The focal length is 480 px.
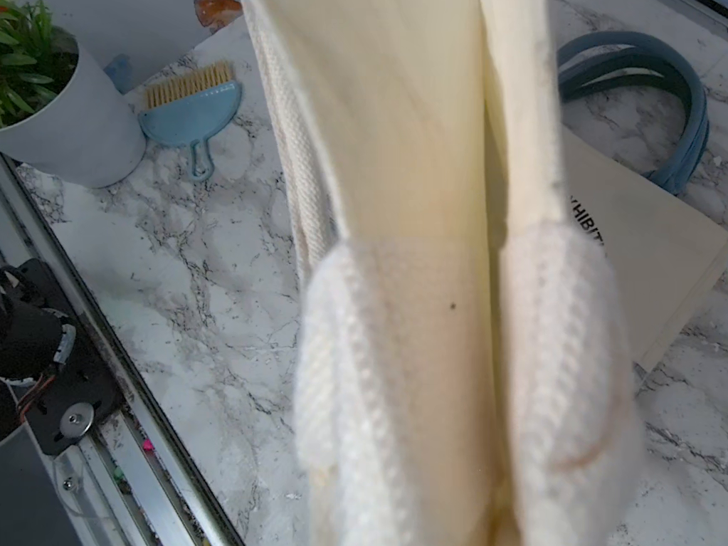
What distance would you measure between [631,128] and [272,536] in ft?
1.68

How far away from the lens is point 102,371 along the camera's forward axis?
1.750 ft

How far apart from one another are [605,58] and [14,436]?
677 millimetres

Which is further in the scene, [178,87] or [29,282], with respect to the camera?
[178,87]

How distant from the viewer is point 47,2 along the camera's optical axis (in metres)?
0.67

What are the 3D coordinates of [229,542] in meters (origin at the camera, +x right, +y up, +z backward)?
(-0.105, -0.210, -0.445)

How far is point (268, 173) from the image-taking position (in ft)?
1.93

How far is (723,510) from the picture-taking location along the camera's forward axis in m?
0.32

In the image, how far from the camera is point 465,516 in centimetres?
6.9

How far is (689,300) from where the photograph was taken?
0.37 metres

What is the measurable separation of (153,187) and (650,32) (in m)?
0.61

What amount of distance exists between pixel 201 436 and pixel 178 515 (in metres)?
0.06

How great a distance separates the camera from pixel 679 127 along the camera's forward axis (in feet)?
1.49

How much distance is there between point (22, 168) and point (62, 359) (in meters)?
0.27

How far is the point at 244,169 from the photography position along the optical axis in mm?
601

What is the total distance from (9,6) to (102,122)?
4.41 inches

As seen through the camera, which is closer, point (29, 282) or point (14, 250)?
point (29, 282)

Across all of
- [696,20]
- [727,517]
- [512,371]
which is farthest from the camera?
[696,20]

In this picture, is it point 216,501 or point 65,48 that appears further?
point 65,48

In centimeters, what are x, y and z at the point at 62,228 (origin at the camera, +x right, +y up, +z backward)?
(-31.6, 4.6, -64.0)

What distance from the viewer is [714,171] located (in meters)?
0.42

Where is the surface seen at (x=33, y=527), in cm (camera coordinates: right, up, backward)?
(-26.8, -20.3, -50.1)

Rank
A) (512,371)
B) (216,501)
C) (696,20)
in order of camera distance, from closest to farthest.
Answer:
1. (512,371)
2. (216,501)
3. (696,20)
